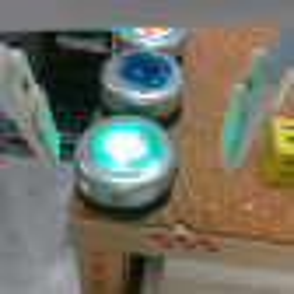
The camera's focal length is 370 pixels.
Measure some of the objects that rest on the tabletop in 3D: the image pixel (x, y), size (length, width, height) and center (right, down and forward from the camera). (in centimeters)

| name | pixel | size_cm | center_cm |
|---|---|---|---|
| round silver push light | [124, 166] | [6.3, 5.8, 4.0] | [-1.5, 1.5, 24.7] |

